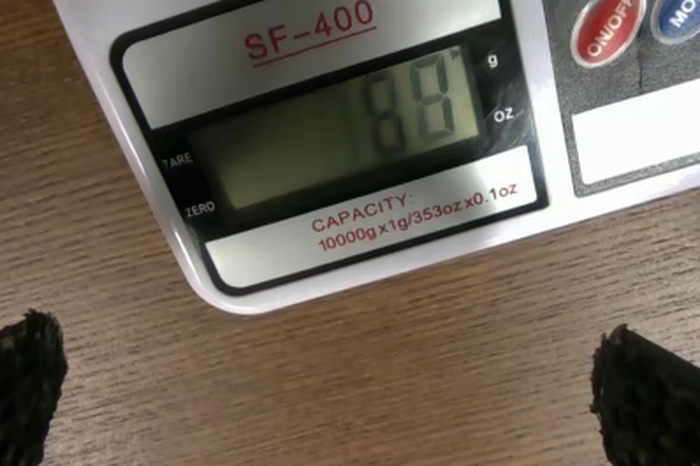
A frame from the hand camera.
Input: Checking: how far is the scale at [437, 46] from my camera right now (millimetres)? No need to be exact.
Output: About 100 mm from the camera.
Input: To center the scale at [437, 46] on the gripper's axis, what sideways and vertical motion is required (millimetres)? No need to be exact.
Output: It's 18 mm to the right and 45 mm up in the gripper's frame.
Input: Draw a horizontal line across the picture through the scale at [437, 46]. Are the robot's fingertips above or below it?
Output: In the picture, the robot's fingertips are below the scale at [437, 46].
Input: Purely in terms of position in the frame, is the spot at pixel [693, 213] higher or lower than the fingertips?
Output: The spot at pixel [693, 213] is higher in the frame.
